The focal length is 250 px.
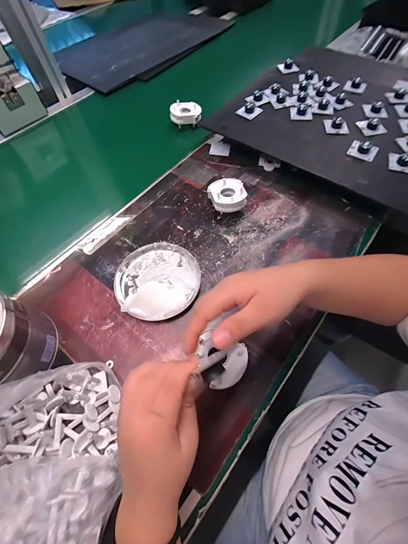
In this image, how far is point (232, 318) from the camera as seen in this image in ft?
0.668

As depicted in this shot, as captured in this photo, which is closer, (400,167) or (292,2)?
(400,167)

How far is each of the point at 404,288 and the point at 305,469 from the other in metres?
0.231

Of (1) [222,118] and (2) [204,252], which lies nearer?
(2) [204,252]

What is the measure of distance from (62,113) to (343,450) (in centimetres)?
97.7

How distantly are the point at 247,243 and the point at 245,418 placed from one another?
254 mm

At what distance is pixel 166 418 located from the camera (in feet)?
0.602

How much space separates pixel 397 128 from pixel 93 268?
627 millimetres

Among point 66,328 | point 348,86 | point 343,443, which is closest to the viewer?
point 343,443

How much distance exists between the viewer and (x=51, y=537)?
224 millimetres

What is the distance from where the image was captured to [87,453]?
0.886ft

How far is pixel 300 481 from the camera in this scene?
266 mm

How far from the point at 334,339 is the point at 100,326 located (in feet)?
2.457

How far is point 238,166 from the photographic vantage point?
0.505 metres

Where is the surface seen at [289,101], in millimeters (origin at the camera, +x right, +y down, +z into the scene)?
(188, -375, 541)

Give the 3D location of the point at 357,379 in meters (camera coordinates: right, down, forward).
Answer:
(0.307, 0.217, 0.494)

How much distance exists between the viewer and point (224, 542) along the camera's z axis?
0.372 m

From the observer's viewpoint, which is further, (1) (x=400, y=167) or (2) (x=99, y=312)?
(1) (x=400, y=167)

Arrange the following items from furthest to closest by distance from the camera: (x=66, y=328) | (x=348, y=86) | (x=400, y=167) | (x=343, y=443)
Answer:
(x=348, y=86)
(x=400, y=167)
(x=66, y=328)
(x=343, y=443)

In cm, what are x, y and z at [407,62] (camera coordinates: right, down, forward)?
(59.5, -61.3, 71.9)

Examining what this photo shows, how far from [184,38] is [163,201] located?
2.581 feet

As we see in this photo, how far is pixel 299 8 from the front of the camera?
4.057 feet

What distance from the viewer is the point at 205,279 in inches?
15.19
